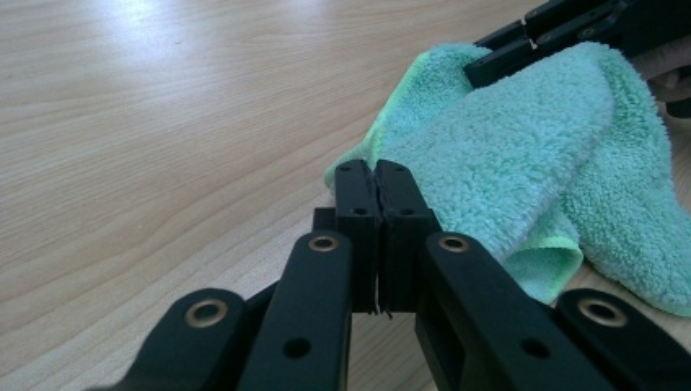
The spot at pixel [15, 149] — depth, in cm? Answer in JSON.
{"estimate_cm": 16.8}

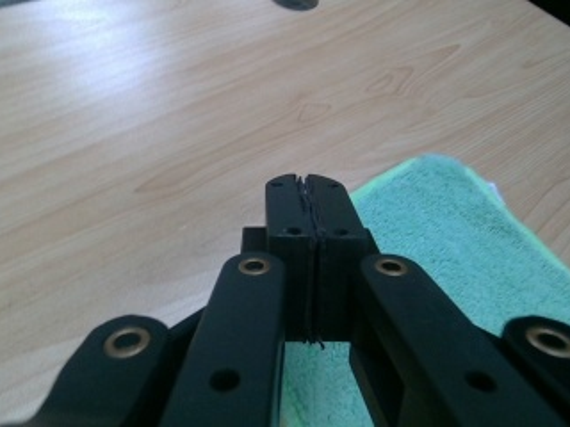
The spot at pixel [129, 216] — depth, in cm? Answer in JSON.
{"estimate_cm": 22.0}

